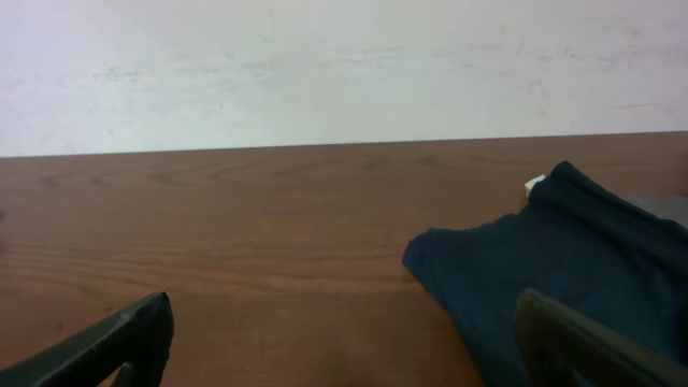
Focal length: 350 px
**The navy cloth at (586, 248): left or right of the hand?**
Right.

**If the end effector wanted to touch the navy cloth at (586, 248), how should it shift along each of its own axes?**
23.3 cm to the right, 11.5 cm down, 20.8 cm forward.

